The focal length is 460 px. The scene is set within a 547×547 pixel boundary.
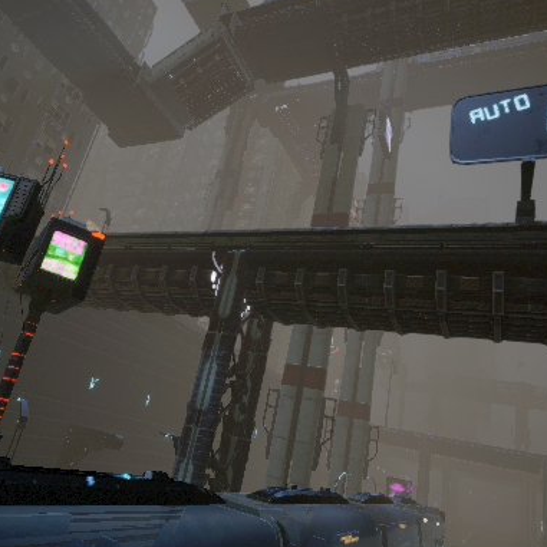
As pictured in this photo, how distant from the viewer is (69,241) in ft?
30.2

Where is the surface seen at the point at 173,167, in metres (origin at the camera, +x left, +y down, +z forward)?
(17.44, -18.35, 77.63)

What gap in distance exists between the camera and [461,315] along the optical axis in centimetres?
1272

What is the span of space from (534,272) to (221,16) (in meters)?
25.1

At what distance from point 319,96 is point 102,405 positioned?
3761 cm

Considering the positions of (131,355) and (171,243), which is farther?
(131,355)

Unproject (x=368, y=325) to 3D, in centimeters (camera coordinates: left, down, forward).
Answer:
(-297, 162, 1489)

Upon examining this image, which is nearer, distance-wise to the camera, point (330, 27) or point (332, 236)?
point (332, 236)

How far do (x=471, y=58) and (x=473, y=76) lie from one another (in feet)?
5.58

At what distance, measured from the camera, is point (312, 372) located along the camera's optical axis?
23525mm

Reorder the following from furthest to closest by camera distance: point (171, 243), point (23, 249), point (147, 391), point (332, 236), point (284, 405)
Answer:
point (147, 391) → point (284, 405) → point (171, 243) → point (332, 236) → point (23, 249)

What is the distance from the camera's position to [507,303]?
1201 cm

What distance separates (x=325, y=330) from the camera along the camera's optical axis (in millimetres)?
24219

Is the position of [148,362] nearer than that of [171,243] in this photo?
No

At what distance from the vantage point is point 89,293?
18.4 meters

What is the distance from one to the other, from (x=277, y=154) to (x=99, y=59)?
4575cm

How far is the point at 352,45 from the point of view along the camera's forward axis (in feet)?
86.3

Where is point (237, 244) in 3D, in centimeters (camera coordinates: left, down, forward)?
(128, -101, 1585)

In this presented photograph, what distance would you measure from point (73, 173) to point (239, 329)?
1174 inches

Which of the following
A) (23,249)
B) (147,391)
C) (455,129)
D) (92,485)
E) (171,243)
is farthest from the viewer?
(147,391)

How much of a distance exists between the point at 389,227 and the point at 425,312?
2587 mm

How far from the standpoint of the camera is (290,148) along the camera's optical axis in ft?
190

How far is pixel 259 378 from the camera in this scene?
16.8 meters
